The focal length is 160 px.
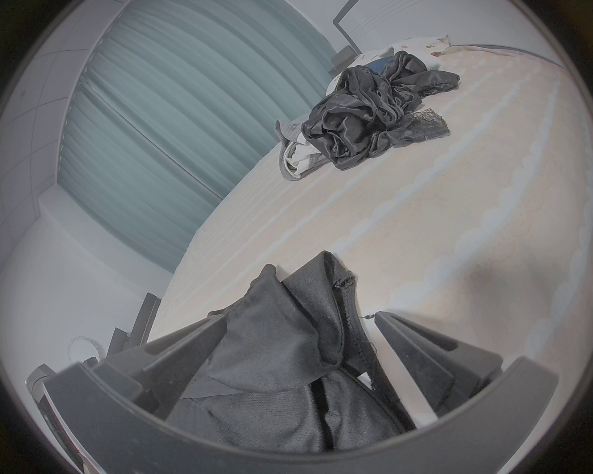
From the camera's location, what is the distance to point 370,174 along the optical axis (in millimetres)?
183

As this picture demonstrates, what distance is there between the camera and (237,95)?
0.97m

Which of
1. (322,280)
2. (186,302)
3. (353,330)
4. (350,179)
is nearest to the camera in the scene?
(353,330)

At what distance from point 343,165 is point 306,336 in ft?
0.73

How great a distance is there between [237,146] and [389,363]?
1549 mm

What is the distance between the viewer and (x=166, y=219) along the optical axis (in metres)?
1.51

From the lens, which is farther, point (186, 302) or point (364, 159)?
point (186, 302)

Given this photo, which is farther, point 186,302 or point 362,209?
point 186,302

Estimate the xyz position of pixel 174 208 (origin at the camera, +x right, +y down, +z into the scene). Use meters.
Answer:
(-1.313, -0.314, 1.454)

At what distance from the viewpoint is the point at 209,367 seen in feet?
0.50

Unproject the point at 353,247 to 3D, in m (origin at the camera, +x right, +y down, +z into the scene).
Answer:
(0.053, 0.010, 0.143)

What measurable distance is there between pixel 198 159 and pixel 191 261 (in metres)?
1.05

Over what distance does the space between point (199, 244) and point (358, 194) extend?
33.77 inches

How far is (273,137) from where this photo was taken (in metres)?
1.23

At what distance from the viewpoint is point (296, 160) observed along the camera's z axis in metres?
0.30

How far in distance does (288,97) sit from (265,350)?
1.54 m

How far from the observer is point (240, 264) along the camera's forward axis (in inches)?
11.25

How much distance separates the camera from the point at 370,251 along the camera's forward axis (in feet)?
0.42

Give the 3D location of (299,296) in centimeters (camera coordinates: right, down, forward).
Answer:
(0.3, 5.2, 13.7)

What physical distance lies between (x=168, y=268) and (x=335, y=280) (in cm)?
272.6

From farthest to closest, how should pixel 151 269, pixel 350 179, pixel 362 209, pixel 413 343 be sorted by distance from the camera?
pixel 151 269 → pixel 350 179 → pixel 362 209 → pixel 413 343

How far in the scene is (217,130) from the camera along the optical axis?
1114 millimetres
